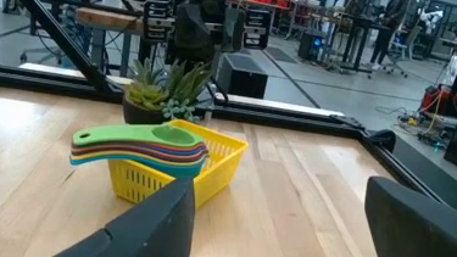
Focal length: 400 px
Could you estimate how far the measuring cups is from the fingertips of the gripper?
around 12.5 inches
